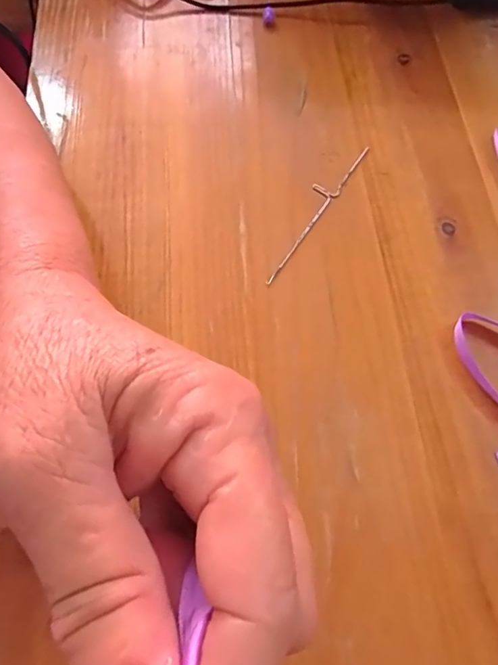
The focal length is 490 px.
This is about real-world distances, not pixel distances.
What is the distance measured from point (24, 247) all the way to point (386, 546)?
0.666 feet

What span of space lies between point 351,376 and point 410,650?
4.82 inches

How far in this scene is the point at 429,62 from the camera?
0.35 m

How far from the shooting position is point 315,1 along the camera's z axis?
361mm

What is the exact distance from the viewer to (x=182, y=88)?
0.34 meters

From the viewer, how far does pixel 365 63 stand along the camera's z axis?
354mm

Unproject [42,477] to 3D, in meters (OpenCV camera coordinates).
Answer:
(-0.041, 0.029, 0.102)

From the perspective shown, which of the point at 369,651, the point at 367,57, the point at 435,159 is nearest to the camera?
the point at 369,651

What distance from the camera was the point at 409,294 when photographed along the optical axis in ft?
0.94

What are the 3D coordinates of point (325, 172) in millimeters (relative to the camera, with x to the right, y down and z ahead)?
(50, -105, 313)

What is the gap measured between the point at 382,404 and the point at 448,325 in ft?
0.21

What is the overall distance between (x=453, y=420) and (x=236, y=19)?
1.048 feet

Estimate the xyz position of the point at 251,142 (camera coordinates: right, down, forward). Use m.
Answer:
(0.002, -0.129, 0.323)

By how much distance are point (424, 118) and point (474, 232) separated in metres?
0.09

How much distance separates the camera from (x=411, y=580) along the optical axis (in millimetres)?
234

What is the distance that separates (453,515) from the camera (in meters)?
0.25

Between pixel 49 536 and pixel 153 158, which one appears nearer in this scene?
pixel 49 536

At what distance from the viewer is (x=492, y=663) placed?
224 mm

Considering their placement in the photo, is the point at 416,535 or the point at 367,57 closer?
the point at 416,535

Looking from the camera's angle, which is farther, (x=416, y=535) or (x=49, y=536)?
(x=416, y=535)

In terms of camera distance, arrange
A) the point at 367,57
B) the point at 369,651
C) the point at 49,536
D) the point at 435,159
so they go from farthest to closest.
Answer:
the point at 367,57 > the point at 435,159 > the point at 369,651 > the point at 49,536

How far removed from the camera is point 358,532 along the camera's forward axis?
239mm

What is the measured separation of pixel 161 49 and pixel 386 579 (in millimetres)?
358
